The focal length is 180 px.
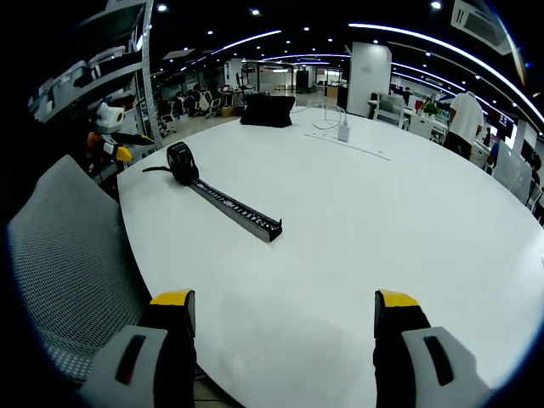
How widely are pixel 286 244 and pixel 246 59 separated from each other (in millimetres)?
7206

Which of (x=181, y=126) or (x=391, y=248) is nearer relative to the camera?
(x=391, y=248)

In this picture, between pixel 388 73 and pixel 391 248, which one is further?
pixel 388 73

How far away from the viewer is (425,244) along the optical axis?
21.3 centimetres

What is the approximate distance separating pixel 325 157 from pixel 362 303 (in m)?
0.358

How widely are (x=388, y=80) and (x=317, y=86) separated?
251.9 cm

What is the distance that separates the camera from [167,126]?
143.74 inches

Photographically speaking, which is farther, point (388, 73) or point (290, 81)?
point (290, 81)

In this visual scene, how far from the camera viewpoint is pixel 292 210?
28.3 centimetres

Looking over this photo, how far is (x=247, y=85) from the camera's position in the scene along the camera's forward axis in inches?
189.84

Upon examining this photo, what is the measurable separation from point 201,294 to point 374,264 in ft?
0.697

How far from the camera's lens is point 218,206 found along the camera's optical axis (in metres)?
0.290

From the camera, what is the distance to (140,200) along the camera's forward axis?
12.81 inches

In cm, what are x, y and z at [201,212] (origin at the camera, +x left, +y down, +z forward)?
(13.2, 0.7, 28.4)

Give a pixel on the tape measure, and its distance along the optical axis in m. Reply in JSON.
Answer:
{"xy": [183, 162], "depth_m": 0.330}

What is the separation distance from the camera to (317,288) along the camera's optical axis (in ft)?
0.599

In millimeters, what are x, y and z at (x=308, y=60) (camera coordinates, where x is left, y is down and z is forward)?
(-1059, -5313, 4815)

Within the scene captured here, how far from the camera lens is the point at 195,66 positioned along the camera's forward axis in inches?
169.61

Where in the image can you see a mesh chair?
[72,272]
